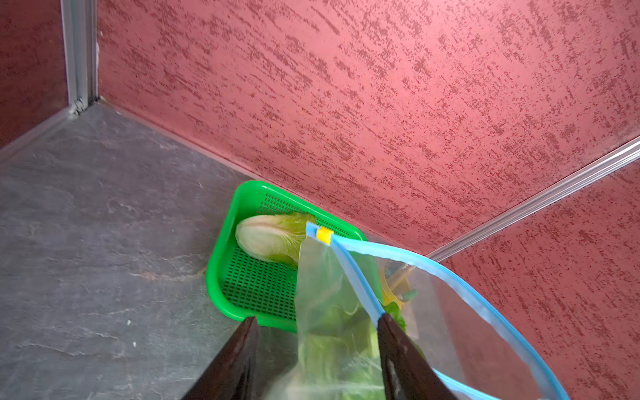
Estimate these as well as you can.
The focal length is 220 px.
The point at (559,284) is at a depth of 64.1cm.
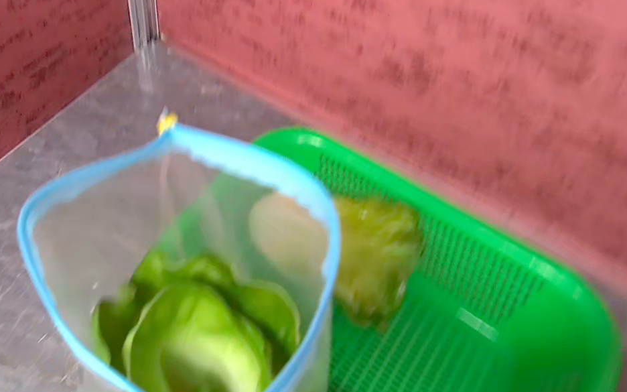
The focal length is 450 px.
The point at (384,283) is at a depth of 44.6cm.
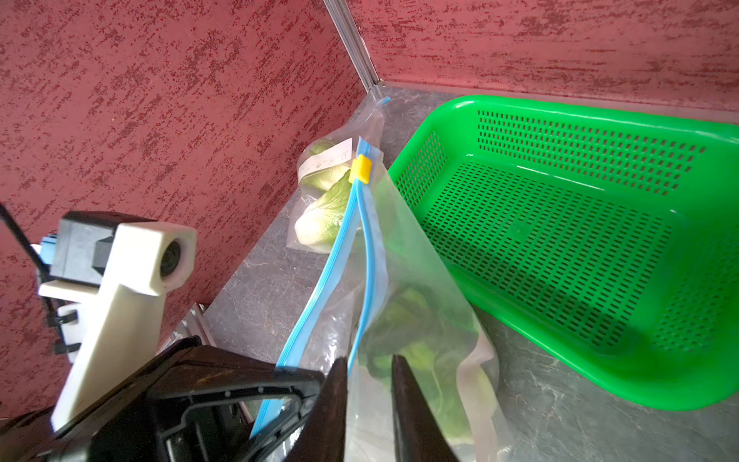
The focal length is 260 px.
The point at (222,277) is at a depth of 66.5cm.
